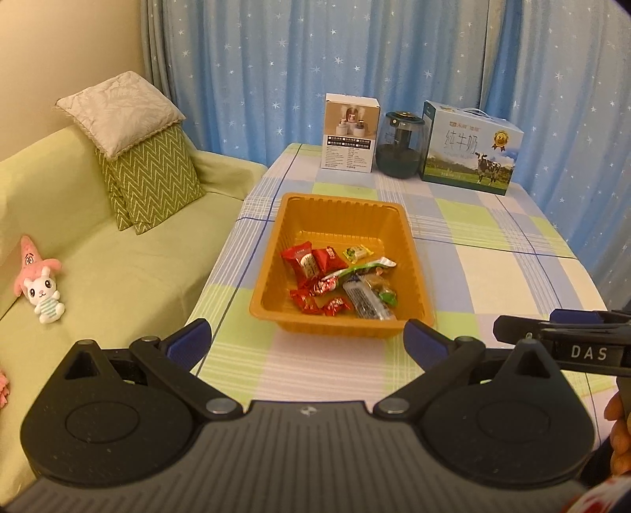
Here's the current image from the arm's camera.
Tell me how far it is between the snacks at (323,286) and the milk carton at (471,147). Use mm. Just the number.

578

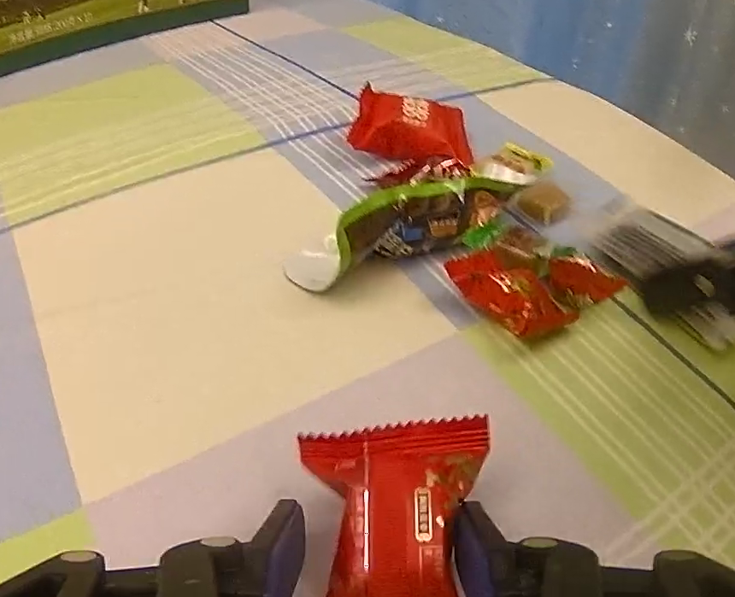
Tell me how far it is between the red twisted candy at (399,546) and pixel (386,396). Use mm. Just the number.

82

